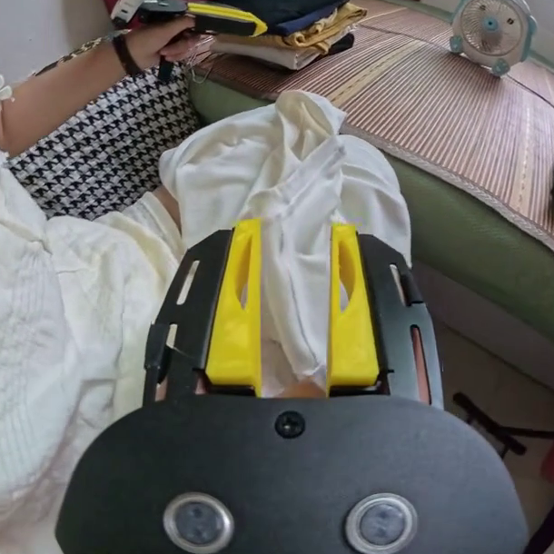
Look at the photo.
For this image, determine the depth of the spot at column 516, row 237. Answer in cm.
31.5 cm, roughly.
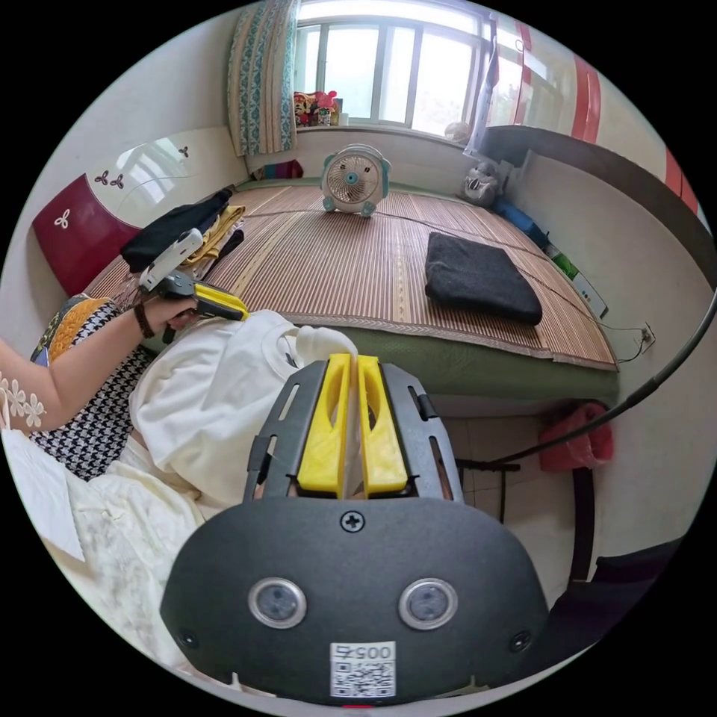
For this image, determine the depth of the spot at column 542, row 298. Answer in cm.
57.7 cm, roughly.
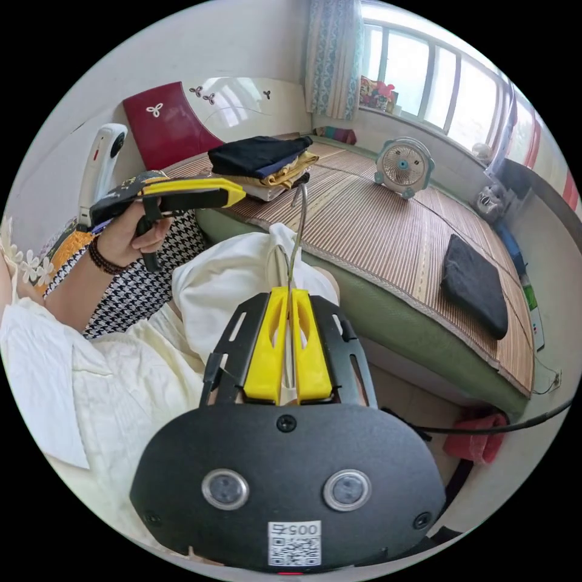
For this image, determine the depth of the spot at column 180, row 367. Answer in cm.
23.4 cm, roughly.
